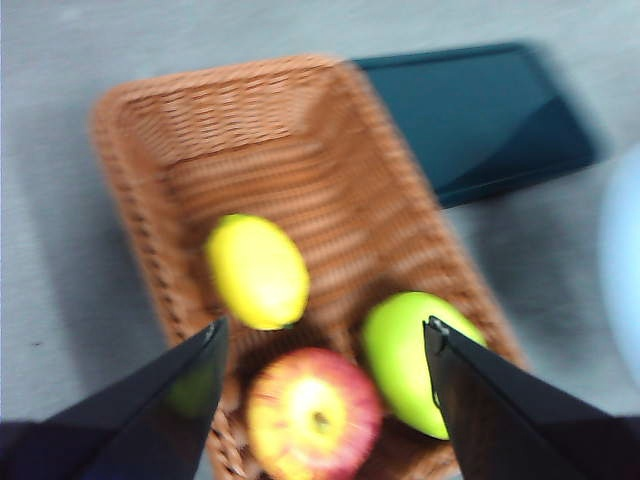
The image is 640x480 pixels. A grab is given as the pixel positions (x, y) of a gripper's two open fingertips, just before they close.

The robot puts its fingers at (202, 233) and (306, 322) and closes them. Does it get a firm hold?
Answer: Yes

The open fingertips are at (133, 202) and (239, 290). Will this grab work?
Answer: No

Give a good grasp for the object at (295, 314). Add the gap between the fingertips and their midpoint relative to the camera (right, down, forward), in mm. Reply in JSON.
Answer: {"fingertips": [[199, 298], [303, 257]], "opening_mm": 74, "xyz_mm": [-48, 24, 296]}

